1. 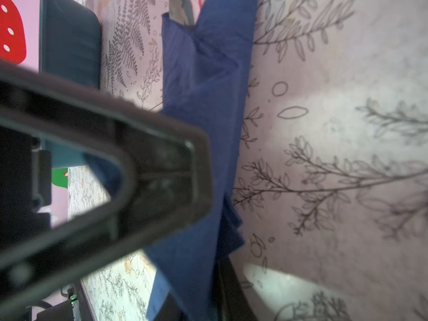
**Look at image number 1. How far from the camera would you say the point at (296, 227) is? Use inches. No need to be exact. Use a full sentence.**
By my estimate, the point at (296, 227) is 3 inches from the camera.

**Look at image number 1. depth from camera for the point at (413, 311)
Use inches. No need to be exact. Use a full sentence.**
The distance from the camera to the point at (413, 311) is 2 inches.

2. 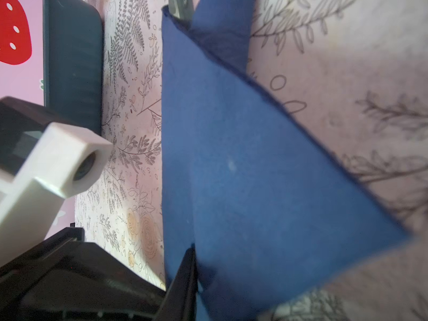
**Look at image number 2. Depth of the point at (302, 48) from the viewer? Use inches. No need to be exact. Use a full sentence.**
The point at (302, 48) has a depth from the camera of 3 inches.

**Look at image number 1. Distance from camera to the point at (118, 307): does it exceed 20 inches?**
Nope

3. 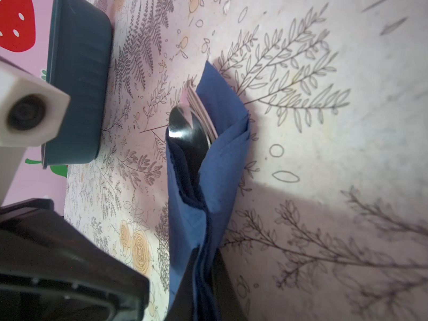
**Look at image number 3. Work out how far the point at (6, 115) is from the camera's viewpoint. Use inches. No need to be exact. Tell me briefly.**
The point at (6, 115) sits 3 inches from the camera.

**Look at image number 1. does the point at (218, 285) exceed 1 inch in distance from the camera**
Yep

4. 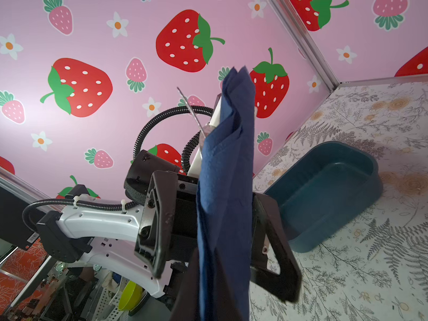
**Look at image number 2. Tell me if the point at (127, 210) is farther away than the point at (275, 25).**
Yep

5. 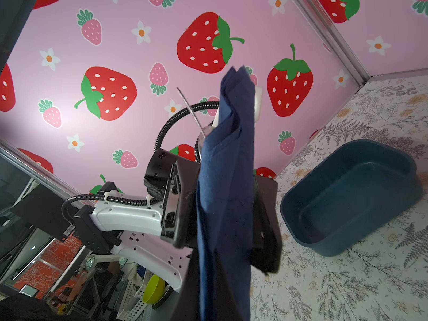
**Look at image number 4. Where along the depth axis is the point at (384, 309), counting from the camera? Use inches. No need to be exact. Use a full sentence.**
From the lens, the point at (384, 309) is about 11 inches away.

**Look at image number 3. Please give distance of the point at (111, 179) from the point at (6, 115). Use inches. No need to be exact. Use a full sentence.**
Measured in 3D, the distance from the point at (111, 179) to the point at (6, 115) is 7 inches.

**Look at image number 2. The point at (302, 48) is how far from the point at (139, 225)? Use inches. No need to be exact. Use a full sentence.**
Going straight from the point at (139, 225) to the point at (302, 48) covers 7 inches.

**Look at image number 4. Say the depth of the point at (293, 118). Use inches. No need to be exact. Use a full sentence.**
The distance between the lens and the point at (293, 118) is 29 inches.

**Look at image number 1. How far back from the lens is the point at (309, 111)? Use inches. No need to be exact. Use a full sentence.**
Seen from the camera, the point at (309, 111) lies at a depth of 3 inches.

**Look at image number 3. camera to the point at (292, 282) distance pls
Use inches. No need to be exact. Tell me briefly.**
The point at (292, 282) sits 3 inches from the camera.

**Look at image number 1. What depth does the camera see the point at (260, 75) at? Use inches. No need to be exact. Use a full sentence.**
Measured from the camera, the point at (260, 75) is 3 inches away.

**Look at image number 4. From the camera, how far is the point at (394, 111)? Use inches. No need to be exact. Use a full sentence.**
The photo places the point at (394, 111) at a depth of 18 inches.

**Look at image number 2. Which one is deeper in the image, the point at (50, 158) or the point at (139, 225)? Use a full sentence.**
When the point at (139, 225) and the point at (50, 158) are compared by camera distance, the farther is the point at (139, 225).

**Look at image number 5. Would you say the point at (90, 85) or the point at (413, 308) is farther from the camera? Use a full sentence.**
Of the point at (90, 85) and the point at (413, 308), the more remote from the camera is the point at (90, 85).

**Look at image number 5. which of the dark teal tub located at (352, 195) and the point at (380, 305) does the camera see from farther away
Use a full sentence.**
Given the dark teal tub located at (352, 195) and the point at (380, 305), the farther one from the lens is the dark teal tub located at (352, 195).

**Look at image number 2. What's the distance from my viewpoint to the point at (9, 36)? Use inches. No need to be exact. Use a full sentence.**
The camera is separated from the point at (9, 36) by 18 inches.

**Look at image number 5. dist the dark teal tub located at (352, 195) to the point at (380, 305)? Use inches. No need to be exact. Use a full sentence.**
The point at (380, 305) lies at a distance from the dark teal tub located at (352, 195) of about 8 inches.

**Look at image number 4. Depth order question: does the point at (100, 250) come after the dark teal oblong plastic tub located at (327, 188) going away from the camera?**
Nope

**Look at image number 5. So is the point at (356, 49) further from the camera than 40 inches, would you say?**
Nope

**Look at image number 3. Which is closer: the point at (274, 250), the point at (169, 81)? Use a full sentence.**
Checking the point at (274, 250) against the point at (169, 81), the one with less depth is the point at (274, 250).

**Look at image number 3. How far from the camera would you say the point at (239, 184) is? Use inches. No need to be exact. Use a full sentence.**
The photo places the point at (239, 184) at a depth of 4 inches.

